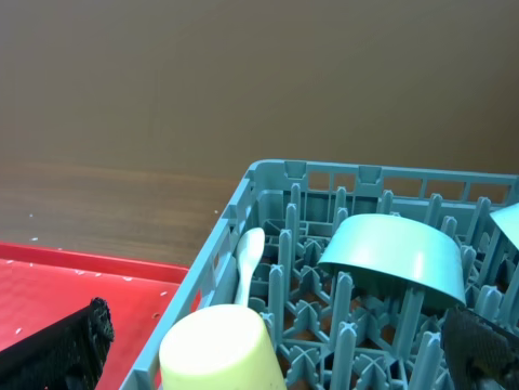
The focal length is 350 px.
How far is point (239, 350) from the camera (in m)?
0.170
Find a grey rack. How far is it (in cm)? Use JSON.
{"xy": [258, 179], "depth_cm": 43.9}
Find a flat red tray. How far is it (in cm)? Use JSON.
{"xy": [31, 282], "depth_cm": 38.2}
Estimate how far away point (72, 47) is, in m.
0.610
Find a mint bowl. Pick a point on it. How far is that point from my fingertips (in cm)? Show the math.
Where the fingertips would meet: pixel (276, 322), depth ≈ 9.5 cm
Mint bowl: pixel (393, 255), depth ≈ 24.7 cm
Ahead = object depth − fingertip depth = 24.7 − 9.5 = 15.2 cm
Right of the fingertips ≈ 8.2 cm
Down from the fingertips ≈ 0.8 cm
Total distance = √(ahead² + right² + down²) = √(15.2² + 8.2² + 0.8²) = 17.3 cm
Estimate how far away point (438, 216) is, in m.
0.404
